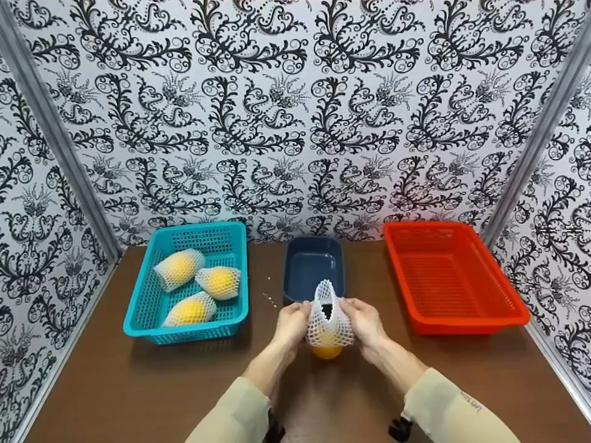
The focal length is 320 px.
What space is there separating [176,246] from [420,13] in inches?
32.77

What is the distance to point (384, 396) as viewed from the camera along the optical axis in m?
0.666

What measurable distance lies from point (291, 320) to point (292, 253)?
0.351m

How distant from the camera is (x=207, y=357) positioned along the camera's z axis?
2.514ft

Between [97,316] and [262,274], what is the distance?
430 mm

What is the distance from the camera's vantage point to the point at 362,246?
972 mm

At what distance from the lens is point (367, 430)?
0.612 metres

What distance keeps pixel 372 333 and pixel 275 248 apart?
467 millimetres

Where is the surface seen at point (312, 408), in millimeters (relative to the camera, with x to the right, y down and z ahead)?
(36, 386, 665)

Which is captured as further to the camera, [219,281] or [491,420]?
[219,281]

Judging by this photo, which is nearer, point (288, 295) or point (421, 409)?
point (421, 409)

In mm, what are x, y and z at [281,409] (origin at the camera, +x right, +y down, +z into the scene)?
(-30, 390, 670)

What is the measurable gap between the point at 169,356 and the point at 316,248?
47.0cm

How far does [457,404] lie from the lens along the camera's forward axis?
49.4 centimetres

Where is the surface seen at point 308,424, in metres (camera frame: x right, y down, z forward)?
(0.025, 0.401, 0.637)

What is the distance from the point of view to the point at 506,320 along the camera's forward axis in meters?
0.699

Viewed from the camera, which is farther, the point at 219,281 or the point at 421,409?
the point at 219,281

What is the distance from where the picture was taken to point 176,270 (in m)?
0.875

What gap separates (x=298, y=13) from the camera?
60.9cm

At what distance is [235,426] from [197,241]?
1.893ft

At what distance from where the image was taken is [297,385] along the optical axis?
70.7 cm
